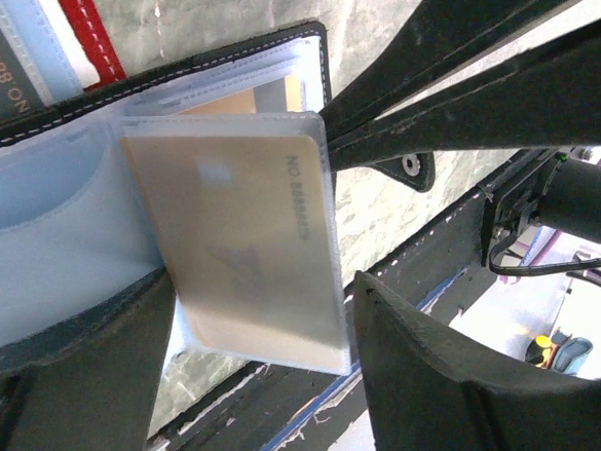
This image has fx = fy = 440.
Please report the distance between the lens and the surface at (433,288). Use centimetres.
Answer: About 33.2 centimetres.
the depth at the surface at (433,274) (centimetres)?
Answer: About 32.3 centimetres.
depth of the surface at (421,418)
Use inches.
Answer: About 3.0 inches.
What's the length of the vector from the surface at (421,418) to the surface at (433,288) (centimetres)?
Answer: About 26.9 centimetres.
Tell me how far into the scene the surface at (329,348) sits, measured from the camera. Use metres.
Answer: About 0.133 metres.
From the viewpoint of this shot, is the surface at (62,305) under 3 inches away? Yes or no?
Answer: No.
